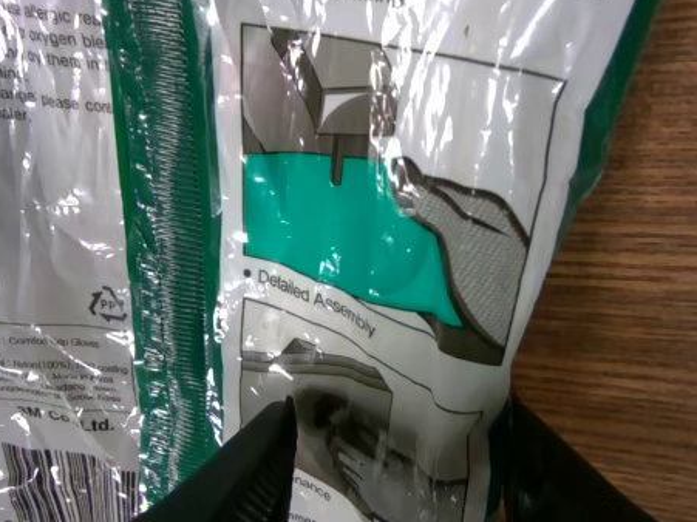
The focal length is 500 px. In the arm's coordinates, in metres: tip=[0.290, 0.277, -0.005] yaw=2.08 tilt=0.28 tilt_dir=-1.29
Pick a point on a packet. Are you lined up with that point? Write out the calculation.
Packet: pixel (308, 166)
Spot straight below the gripper: (397, 426)
Error right in the image ~ -0.015 m
Error up in the image ~ 0.049 m
Image right, in the arm's axes = (cos(yaw), sin(yaw)) = (cos(2.08), sin(2.08)) = (-0.487, 0.873)
Image up, in the arm's axes = (-sin(yaw), cos(yaw)) = (-0.873, -0.487)
Move = error right * image right + error up * image up = -0.015 * (-0.487, 0.873) + 0.049 * (-0.873, -0.487) = (-0.035, -0.037) m
New position = tip + move = (0.290, 0.277) + (-0.035, -0.037) = (0.255, 0.240) m
Distance to move = sqrt((-0.035)**2 + (-0.037)**2) = 0.051 m
Lined up (within 0.02 m)? 0.051 >= 0.02, so no
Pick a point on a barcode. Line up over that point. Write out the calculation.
Barcode: pixel (68, 488)
Spot straight below the gripper: (397, 426)
Error right in the image ~ -0.082 m
Error up in the image ~ -0.034 m
Image right, in the arm's axes = (cos(yaw), sin(yaw)) = (cos(2.08), sin(2.08)) = (-0.487, 0.873)
Image up, in the arm's axes = (-sin(yaw), cos(yaw)) = (-0.873, -0.487)
Move = error right * image right + error up * image up = -0.082 * (-0.487, 0.873) + (-0.034) * (-0.873, -0.487) = (0.070, -0.055) m
New position = tip + move = (0.290, 0.277) + (0.070, -0.055) = (0.360, 0.222) m
Distance to move = sqrt(0.070**2 + (-0.055)**2) = 0.089 m
Lined up already (within 0.02 m)? 0.089 >= 0.02, so no
